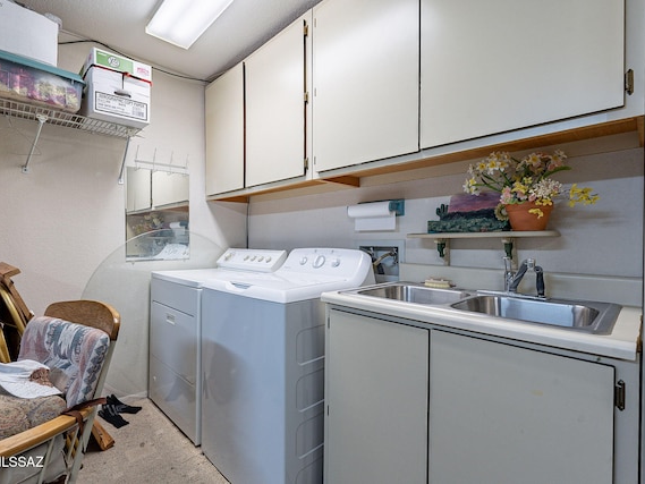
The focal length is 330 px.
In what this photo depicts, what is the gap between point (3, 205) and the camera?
184cm

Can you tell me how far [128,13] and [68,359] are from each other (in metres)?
1.92

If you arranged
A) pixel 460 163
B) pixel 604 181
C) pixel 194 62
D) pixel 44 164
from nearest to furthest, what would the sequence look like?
1. pixel 604 181
2. pixel 460 163
3. pixel 44 164
4. pixel 194 62

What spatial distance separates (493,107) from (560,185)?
42 cm

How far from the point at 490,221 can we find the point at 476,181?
7.5 inches

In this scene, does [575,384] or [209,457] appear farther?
[209,457]

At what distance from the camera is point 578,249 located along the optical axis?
55.0 inches

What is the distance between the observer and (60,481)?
1031mm

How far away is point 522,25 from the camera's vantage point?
1.17 m

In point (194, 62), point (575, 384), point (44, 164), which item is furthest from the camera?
point (194, 62)

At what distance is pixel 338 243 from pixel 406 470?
1.34 meters

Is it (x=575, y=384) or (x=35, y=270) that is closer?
(x=575, y=384)

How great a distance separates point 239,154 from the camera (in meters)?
2.35

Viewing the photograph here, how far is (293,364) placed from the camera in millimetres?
1445

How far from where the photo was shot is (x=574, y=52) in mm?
1078

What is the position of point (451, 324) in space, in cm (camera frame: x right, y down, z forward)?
(41, 26, 107)

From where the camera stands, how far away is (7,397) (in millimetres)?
1023

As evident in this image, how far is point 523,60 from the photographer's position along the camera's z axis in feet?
3.86

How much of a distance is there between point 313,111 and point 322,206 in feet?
2.28

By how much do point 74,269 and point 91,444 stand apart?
108 centimetres

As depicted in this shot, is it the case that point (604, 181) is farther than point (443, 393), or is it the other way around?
point (604, 181)

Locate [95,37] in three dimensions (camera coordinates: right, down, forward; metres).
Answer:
(-1.51, -1.35, 2.11)

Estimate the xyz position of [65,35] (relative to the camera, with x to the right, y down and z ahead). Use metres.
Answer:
(-1.65, -1.33, 2.03)
